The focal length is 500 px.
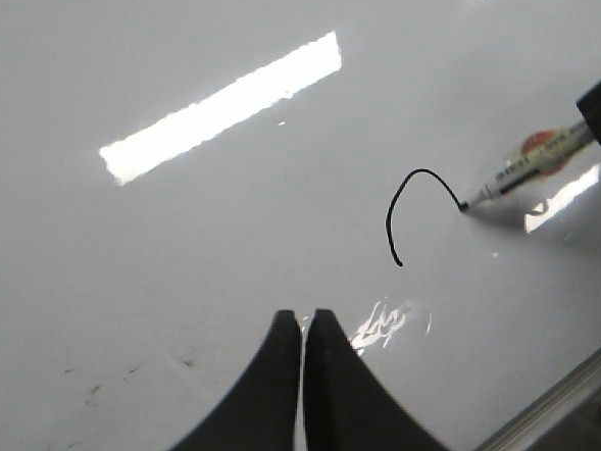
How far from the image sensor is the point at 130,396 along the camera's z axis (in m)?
0.28

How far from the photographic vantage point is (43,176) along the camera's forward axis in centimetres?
30.9

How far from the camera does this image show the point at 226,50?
355 mm

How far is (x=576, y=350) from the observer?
32.9 centimetres

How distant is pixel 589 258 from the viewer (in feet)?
1.15

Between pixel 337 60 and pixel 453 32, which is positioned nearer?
pixel 337 60

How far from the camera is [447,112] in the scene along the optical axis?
36.8 centimetres

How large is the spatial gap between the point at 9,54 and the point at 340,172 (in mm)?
230

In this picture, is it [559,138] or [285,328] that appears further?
[559,138]

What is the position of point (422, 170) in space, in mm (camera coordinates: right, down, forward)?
(86, -38, 350)

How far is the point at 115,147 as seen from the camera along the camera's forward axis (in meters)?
0.32

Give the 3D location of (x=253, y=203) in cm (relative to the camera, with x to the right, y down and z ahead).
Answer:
(-3.0, -1.4, 32.3)

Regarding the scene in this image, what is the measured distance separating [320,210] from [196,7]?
176 mm

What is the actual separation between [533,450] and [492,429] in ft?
0.09

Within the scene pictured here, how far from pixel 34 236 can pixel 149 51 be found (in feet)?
0.47

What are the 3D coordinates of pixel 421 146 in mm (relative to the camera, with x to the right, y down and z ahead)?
(87, -56, 356)

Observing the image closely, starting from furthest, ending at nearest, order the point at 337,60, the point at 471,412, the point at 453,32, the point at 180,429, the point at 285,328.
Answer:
1. the point at 453,32
2. the point at 337,60
3. the point at 471,412
4. the point at 180,429
5. the point at 285,328

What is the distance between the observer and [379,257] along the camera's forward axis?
12.87 inches

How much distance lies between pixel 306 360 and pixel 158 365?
0.21 metres

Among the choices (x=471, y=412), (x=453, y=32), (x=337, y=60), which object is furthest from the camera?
(x=453, y=32)

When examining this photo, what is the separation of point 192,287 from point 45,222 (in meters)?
0.09

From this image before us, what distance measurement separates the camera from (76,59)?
33.5cm

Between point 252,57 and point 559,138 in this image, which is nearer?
point 559,138
